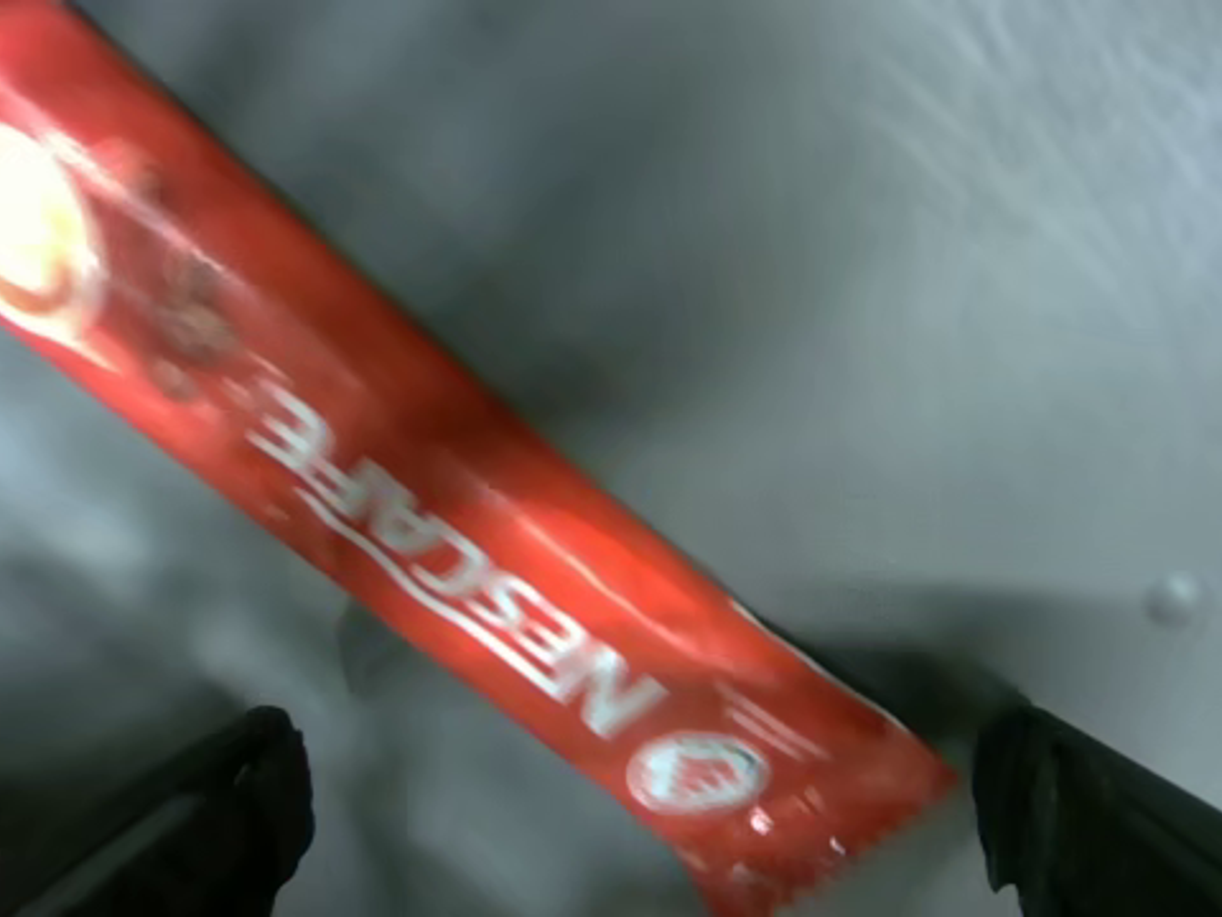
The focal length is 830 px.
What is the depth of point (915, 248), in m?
0.075
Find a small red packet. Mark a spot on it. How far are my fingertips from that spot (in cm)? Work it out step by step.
Where the fingertips would meet: pixel (645, 753), depth ≈ 9.5 cm
Small red packet: pixel (26, 164), depth ≈ 7.4 cm
Forward = object depth - fingertip depth = 7.4 - 9.5 = -2.1 cm
Right of the fingertips ≈ -5.6 cm
Down from the fingertips ≈ -6.1 cm
Distance = √(forward² + right² + down²) = √((-2.1)² + (-5.6)² + (-6.1)²) = 8.5 cm
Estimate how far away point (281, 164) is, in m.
0.078
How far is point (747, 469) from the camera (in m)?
0.085
